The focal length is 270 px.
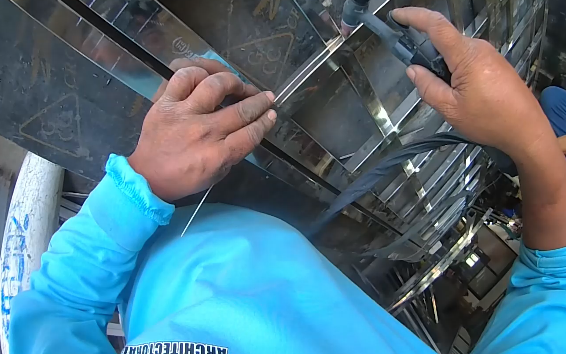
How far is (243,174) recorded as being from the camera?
0.403 metres

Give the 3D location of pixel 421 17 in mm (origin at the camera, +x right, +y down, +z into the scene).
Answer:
(103, -121, 160)

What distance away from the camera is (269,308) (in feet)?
0.623

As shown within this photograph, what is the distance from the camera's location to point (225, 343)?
0.531ft

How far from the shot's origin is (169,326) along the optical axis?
0.164 m

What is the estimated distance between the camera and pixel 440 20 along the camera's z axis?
0.152 meters

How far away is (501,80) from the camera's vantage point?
0.453 ft

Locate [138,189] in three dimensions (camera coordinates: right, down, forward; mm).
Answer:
(-128, 13, 216)

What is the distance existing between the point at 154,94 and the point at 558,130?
1.410 meters

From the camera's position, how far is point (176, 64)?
0.720ft

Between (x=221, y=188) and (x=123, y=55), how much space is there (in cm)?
24.8

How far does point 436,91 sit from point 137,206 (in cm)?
27.3

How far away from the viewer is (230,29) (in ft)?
0.848

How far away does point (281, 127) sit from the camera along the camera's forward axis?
1.044 ft

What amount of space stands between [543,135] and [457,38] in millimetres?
102

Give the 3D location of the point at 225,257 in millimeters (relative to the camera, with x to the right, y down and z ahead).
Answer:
(-59, 80, 260)
